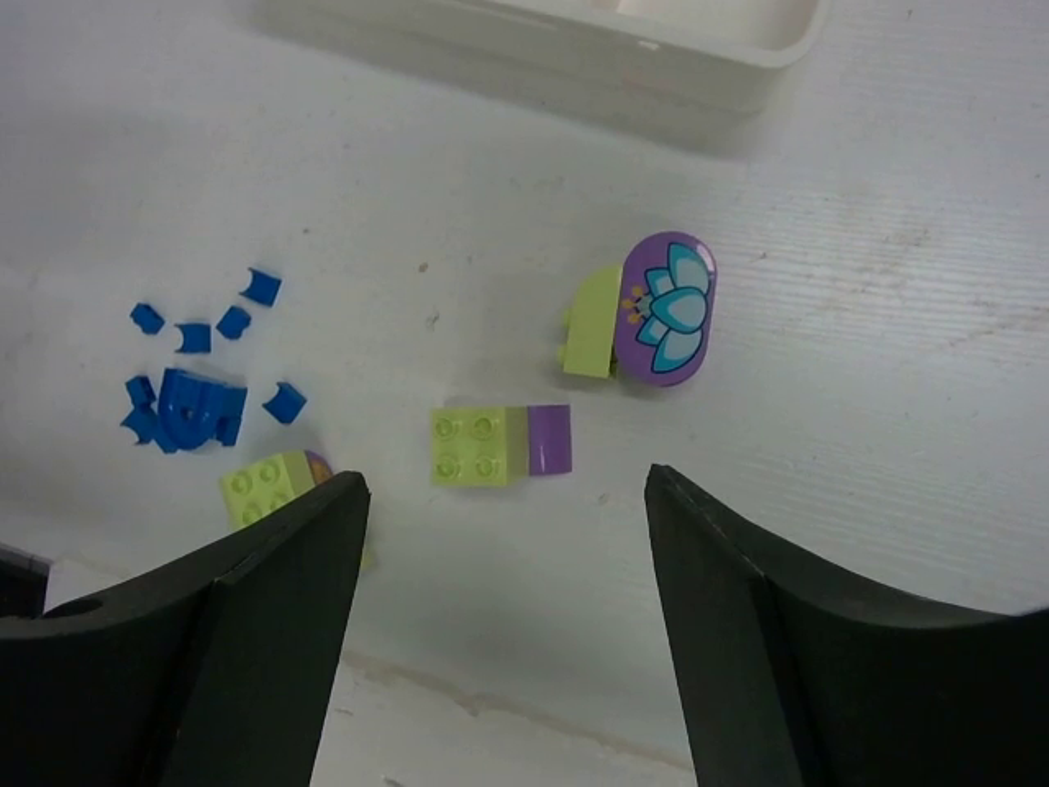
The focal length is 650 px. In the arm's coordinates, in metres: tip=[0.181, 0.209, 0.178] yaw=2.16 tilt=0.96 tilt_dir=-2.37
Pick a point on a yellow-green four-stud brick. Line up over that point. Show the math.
Yellow-green four-stud brick: at (476, 446)
Where the gripper would land: (602, 459)
Gap right in the picture ~ -0.042 m
Gap up in the picture ~ 0.007 m
Picture right, in the arm's axes = (cos(yaw), sin(yaw)) = (cos(2.16), sin(2.16)) = (-0.556, 0.831)
Picture up, in the arm's axes = (-sin(yaw), cos(yaw)) = (-0.831, -0.556)
Move = gap right * picture right + gap up * picture up = -0.042 * (-0.556, 0.831) + 0.007 * (-0.831, -0.556) = (0.018, -0.039) m
Goal = tip + move = (0.181, 0.209) + (0.018, -0.039) = (0.199, 0.170) m
Distance to move = sqrt(0.018**2 + (-0.039)**2) = 0.043 m
Lined up already (within 0.02 m)? 0.043 >= 0.02, so no
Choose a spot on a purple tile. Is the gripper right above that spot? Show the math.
Purple tile: at (549, 440)
Where the gripper would land: (602, 459)
Gap right in the picture ~ -0.024 m
Gap up in the picture ~ 0.010 m
Picture right, in the arm's axes = (cos(yaw), sin(yaw)) = (cos(2.16), sin(2.16)) = (-0.556, 0.831)
Picture up, in the arm's axes = (-sin(yaw), cos(yaw)) = (-0.831, -0.556)
Move = gap right * picture right + gap up * picture up = -0.024 * (-0.556, 0.831) + 0.010 * (-0.831, -0.556) = (0.005, -0.026) m
Goal = tip + move = (0.181, 0.209) + (0.005, -0.026) = (0.186, 0.183) m
Distance to move = sqrt(0.005**2 + (-0.026)**2) = 0.026 m
Lined up (within 0.02 m)? 0.026 >= 0.02, so no
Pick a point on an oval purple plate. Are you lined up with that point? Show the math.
Oval purple plate: at (669, 307)
Where the gripper would land: (602, 459)
Gap right in the picture ~ 0.032 m
Gap up in the picture ~ 0.063 m
Picture right, in the arm's axes = (cos(yaw), sin(yaw)) = (cos(2.16), sin(2.16)) = (-0.556, 0.831)
Picture up, in the arm's axes = (-sin(yaw), cos(yaw)) = (-0.831, -0.556)
Move = gap right * picture right + gap up * picture up = 0.032 * (-0.556, 0.831) + 0.063 * (-0.831, -0.556) = (-0.070, -0.008) m
Goal = tip + move = (0.181, 0.209) + (-0.070, -0.008) = (0.111, 0.201) m
Distance to move = sqrt((-0.070)**2 + (-0.008)**2) = 0.070 m
Lined up (within 0.02 m)? 0.070 >= 0.02, so no
